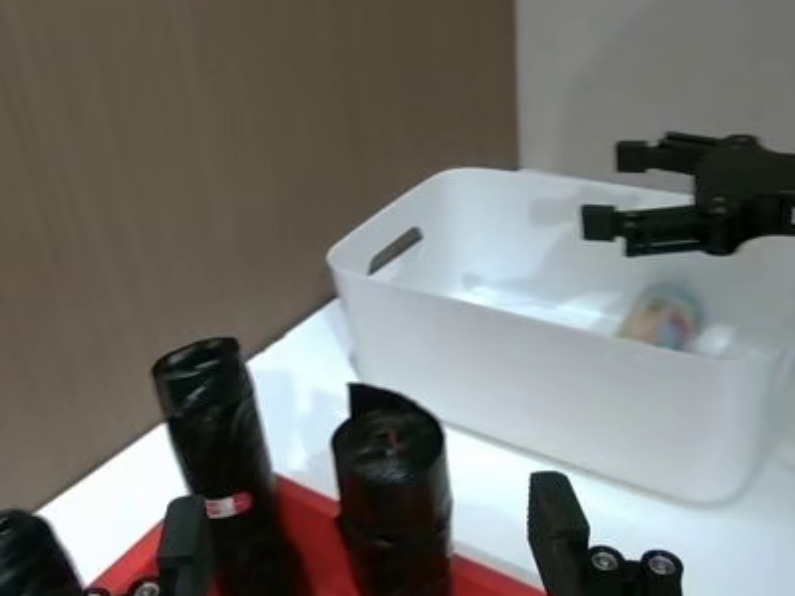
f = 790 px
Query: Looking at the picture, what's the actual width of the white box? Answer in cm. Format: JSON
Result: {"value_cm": 29.8}
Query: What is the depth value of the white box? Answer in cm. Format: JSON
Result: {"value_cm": 47.6}
